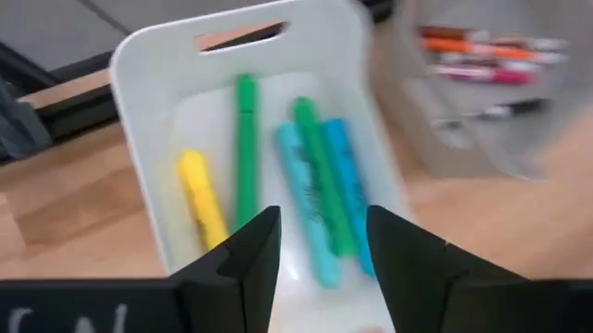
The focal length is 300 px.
Prompt: How far is the green marker at 303,107 beyond where the jaws currently end, along the gripper axis?
1: 0.32 metres
2: 0.20 metres
3: 0.50 metres
4: 0.12 metres
Response: 4

Prompt: aligned with the green marker at 303,107 within 0.05 metres?
1: No
2: Yes
Response: 2

Prompt: gripper has to go left to reach the white bin at 173,80?
1: No
2: Yes
Response: 2

Prompt: how far is the white bin at 173,80 in front of gripper along the direction its pointing
1: 0.05 metres
2: 0.10 metres
Response: 2

Prompt: my fingertips and the yellow marker at 192,161: how far apart?
1: 0.18 metres
2: 0.13 metres
Response: 2

